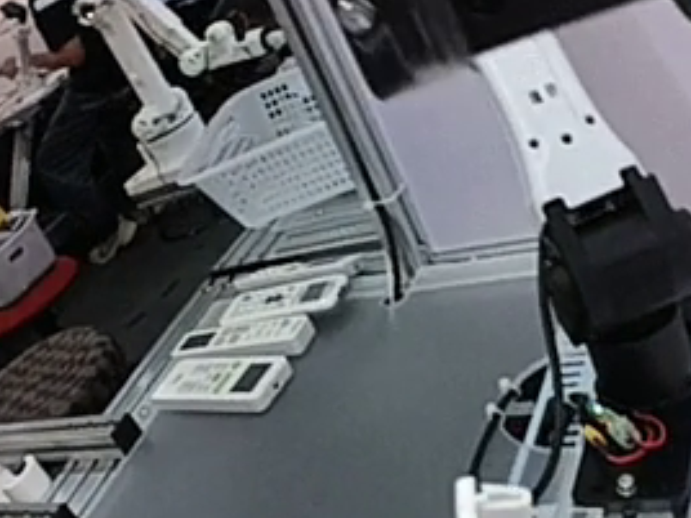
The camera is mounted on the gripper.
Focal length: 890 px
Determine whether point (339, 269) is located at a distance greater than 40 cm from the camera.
yes
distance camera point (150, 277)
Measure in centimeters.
Approximately 315.6 cm.
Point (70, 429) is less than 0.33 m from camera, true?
no
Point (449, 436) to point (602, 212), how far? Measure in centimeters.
~20.9 cm
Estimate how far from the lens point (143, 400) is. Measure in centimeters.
It's roughly 84.1 cm from the lens.
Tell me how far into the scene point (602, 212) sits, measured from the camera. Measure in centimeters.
That's 46.1 cm.
